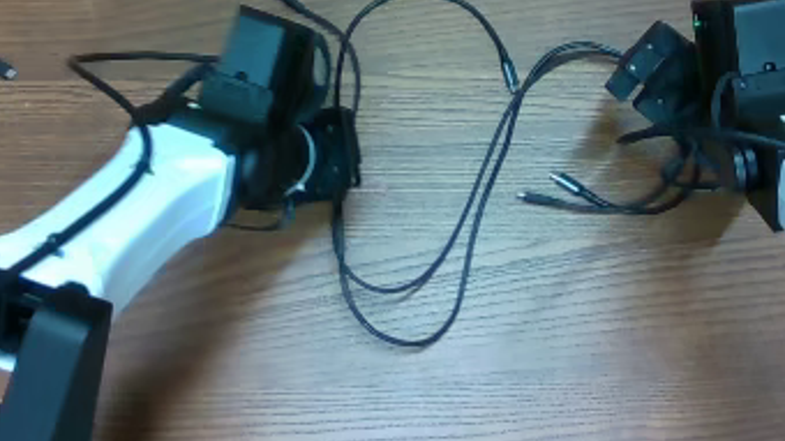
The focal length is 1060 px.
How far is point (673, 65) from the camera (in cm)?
79.5
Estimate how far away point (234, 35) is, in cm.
70.5
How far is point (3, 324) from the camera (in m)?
0.478
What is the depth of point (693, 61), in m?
0.795
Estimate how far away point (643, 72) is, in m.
0.816
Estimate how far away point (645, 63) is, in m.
0.815
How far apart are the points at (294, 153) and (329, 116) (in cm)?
5.8
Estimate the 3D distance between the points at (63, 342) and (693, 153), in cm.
52.3
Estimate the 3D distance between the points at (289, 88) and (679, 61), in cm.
29.6
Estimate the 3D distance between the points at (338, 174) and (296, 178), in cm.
3.7
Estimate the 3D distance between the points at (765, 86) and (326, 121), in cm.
32.0
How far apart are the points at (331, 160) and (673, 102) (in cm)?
26.3
